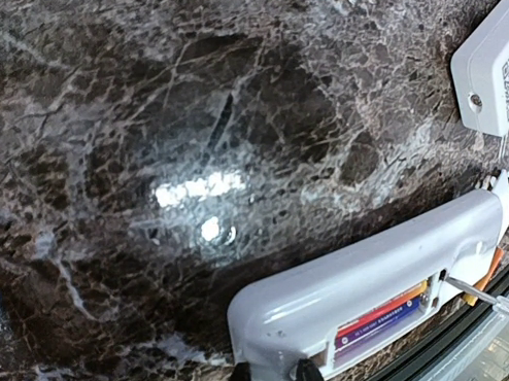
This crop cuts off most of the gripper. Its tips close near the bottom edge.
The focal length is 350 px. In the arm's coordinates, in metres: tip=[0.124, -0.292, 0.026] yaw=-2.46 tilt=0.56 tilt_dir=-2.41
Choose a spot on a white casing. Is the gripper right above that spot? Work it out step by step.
White casing: at (286, 317)
Where the gripper would land: (275, 374)
Offset right in the picture: about 0.004 m
Offset up in the picture: about 0.020 m
Picture right, in the arm's axes = (cos(yaw), sin(yaw)) = (cos(-2.46), sin(-2.46)) = (-0.777, -0.630)
Picture up, in the arm's axes = (-sin(yaw), cos(yaw)) = (0.630, -0.777)
Move = offset right * picture right + offset up * picture up = 0.004 * (-0.777, -0.630) + 0.020 * (0.630, -0.777) = (0.009, -0.018) m
Goal = tip + move = (0.124, -0.292) + (0.009, -0.018) = (0.133, -0.310) m
Length of the move = sqrt(0.009^2 + (-0.018)^2) = 0.02012 m
Lined up (within 0.02 m)? 0.02012 >= 0.02, so no
